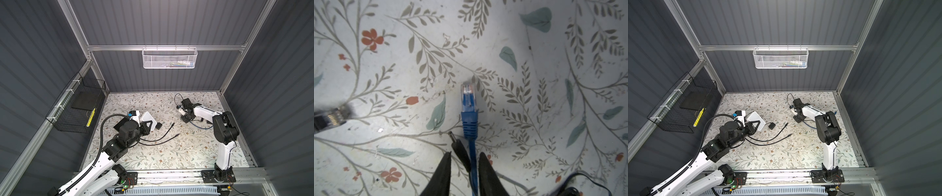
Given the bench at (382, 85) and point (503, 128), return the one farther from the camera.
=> Point (503, 128).
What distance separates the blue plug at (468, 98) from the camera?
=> Approximately 9.0 cm.
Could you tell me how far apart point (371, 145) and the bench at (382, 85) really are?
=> Approximately 4.9 cm.
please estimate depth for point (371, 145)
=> Approximately 9.1 cm.
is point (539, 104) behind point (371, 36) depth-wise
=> Yep.
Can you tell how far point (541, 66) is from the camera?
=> Approximately 10.5 cm.
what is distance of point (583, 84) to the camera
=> Approximately 11.9 cm.
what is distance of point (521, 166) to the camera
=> Approximately 12.6 cm.
